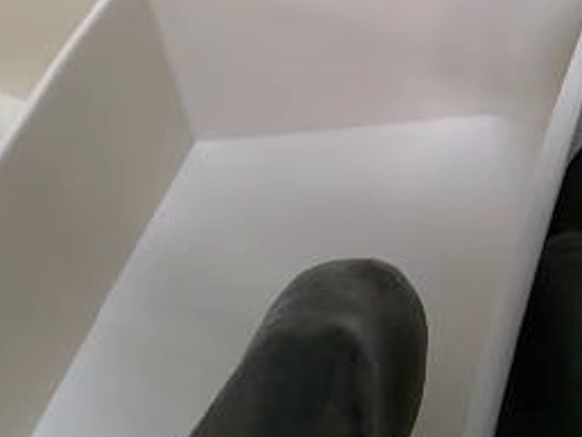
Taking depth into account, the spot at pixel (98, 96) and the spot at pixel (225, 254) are 2.9 cm apart.
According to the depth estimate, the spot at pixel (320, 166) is 14.5 cm from the camera.
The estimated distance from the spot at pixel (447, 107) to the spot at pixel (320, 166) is 2.2 cm.
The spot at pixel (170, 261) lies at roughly 14.0 cm from the camera.
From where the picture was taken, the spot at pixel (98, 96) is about 13.0 cm away.
